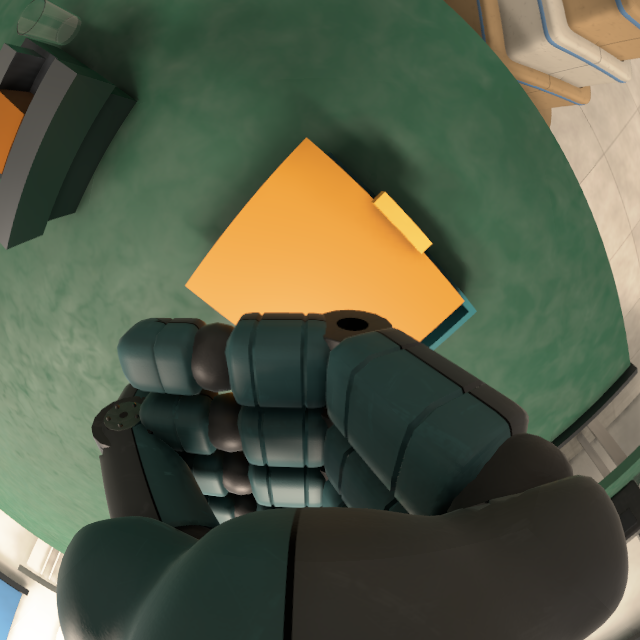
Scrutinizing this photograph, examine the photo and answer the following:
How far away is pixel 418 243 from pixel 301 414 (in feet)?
0.645

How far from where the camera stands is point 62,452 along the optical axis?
48.1 cm

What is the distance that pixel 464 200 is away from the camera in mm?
285

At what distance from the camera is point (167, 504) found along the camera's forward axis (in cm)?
6.9

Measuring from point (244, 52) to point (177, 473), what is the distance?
33.6 cm

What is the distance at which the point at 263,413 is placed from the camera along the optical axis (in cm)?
9.6

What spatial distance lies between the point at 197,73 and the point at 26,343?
1.604ft

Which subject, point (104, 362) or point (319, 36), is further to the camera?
point (104, 362)

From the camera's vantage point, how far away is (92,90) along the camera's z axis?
0.148 metres

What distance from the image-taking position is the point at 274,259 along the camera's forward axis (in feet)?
0.853

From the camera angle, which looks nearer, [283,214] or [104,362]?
[283,214]

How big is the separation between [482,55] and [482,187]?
155 mm

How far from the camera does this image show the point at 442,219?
0.967 ft

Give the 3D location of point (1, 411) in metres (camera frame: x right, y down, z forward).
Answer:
(-0.779, 0.224, 0.436)

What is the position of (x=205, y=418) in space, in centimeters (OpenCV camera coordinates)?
(-3.9, 3.4, 9.7)

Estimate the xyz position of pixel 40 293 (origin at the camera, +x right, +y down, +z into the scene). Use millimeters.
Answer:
(-405, -38, 314)

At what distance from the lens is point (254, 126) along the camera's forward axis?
25.0 cm

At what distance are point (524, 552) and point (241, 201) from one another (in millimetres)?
315

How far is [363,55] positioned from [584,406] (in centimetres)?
69.9

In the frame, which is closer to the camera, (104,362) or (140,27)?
(140,27)

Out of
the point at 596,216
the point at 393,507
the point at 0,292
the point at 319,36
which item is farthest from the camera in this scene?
the point at 596,216

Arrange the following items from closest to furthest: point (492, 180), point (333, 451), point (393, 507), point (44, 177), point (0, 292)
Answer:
point (393, 507)
point (333, 451)
point (44, 177)
point (492, 180)
point (0, 292)

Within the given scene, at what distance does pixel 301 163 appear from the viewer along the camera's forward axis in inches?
8.82
